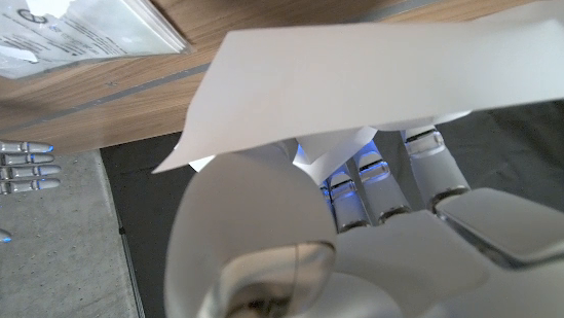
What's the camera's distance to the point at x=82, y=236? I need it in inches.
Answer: Around 34.8 inches.
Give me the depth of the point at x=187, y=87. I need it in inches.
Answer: Depth: 16.2 inches.
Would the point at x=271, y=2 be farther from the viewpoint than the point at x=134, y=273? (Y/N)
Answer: N
